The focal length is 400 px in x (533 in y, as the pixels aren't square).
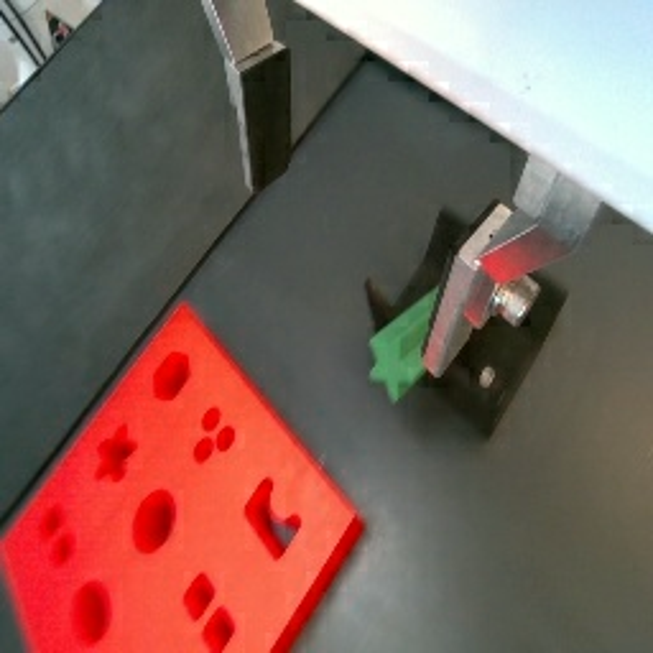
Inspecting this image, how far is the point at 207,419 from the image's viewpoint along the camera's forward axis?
348 mm

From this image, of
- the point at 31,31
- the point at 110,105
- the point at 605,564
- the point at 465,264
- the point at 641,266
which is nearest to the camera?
the point at 465,264

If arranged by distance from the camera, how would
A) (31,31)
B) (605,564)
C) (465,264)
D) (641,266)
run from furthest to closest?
(31,31), (641,266), (605,564), (465,264)

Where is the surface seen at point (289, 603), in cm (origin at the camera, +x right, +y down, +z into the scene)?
(-2.0, 14.3, 27.7)

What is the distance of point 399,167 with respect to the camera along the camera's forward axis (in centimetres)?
44.6

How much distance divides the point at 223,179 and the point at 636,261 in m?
0.41

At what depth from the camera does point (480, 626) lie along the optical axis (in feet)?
0.94

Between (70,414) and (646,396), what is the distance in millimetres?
542

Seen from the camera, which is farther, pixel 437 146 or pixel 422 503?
pixel 437 146

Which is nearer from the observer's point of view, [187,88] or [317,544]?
[317,544]

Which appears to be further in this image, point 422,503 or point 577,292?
point 577,292

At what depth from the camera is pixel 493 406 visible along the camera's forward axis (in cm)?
27.5

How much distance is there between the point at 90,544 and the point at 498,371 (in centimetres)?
36.0

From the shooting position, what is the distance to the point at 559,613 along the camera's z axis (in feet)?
0.91

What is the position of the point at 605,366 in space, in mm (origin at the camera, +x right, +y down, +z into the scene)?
(234, 22, 322)

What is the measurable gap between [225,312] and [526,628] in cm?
34.3

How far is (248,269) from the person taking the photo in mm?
452

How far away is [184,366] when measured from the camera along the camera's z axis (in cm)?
38.4

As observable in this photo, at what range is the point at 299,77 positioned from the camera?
483mm

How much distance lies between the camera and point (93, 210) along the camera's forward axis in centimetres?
42.1

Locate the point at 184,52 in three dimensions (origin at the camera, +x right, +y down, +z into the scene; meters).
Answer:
(-0.147, -0.229, 0.435)

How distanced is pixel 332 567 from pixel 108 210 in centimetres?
35.3

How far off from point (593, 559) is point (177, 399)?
0.34m
